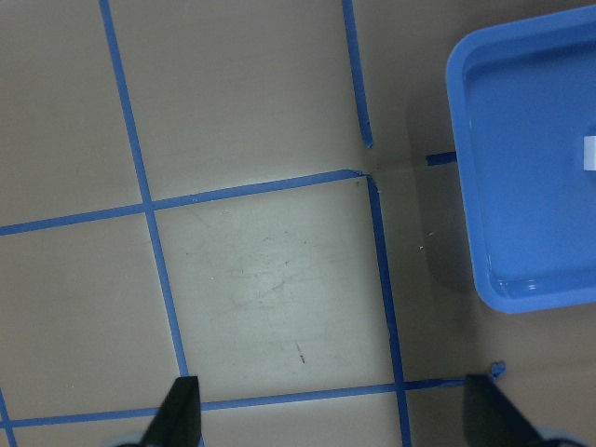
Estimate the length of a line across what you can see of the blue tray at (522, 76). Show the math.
True size ≈ 26.5 cm
Opposite edges: (521, 20), (521, 311)
Size in the image = 311 − 20 = 291 px
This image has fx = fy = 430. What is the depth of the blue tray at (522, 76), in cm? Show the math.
Distance from the camera = focal length × true size / size in the image = 430 × 26.5 / 291 = 39.2 cm
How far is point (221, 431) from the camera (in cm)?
50.7
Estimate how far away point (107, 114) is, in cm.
45.7
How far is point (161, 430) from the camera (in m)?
0.11
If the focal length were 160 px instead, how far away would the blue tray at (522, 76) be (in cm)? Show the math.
Distance from the camera = focal length × true size / size in the image = 160 × 26.5 / 291 = 14.6 cm
